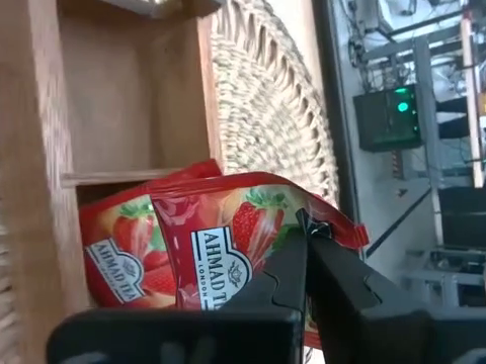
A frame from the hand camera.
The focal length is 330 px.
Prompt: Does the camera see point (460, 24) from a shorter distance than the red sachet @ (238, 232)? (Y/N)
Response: N

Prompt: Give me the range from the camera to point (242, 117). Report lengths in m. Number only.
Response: 0.26

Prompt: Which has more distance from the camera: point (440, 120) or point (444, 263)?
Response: point (444, 263)

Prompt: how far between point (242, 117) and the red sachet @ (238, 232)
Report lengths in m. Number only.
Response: 0.16

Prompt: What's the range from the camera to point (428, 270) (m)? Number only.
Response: 2.82

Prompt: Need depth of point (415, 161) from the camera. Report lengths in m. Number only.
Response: 2.60

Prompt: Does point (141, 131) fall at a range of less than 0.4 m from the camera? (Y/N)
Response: Y

